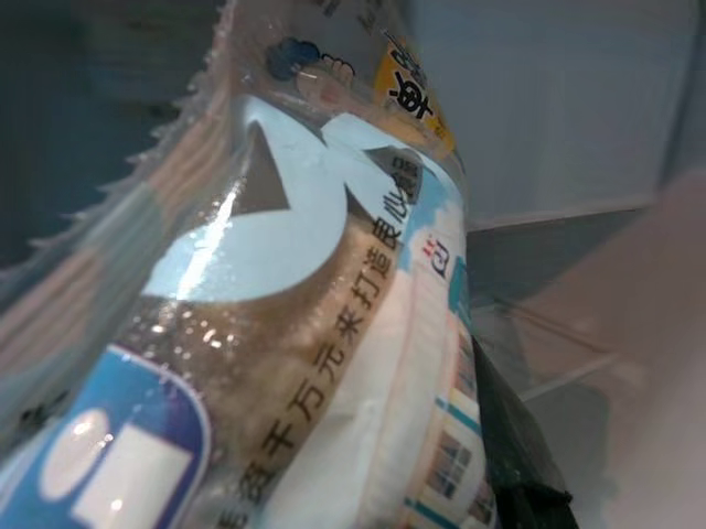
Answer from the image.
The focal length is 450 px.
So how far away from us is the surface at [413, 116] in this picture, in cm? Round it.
Approx. 9 centimetres.
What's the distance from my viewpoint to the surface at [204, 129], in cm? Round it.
Approx. 6 centimetres.
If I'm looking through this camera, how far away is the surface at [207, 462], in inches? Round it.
Approx. 2 inches.
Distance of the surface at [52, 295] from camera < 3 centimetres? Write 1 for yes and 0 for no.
0
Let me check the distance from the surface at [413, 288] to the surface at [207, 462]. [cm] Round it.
Approx. 3 centimetres.
